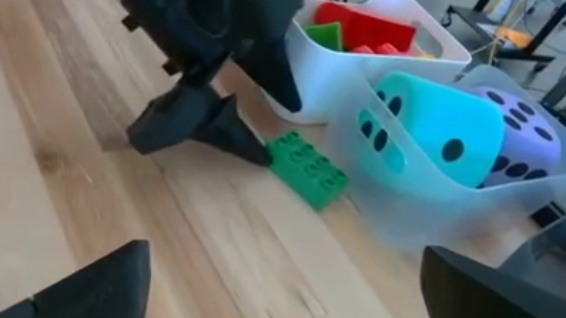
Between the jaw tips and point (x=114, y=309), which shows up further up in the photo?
The jaw tips

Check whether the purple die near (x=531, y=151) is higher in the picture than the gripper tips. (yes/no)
Yes

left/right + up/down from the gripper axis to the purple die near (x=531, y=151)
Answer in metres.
Right: 0.209 metres, down: 0.047 metres

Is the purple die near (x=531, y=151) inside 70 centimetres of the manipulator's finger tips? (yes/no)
Yes

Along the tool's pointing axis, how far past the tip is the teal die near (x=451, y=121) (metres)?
About 0.219 metres

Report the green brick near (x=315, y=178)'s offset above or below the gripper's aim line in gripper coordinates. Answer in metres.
Down: 0.064 metres

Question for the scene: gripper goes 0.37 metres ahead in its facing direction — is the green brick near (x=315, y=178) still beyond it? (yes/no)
No

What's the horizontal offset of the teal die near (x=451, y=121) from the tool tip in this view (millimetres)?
Right: 132 millimetres

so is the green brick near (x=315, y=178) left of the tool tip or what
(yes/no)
No

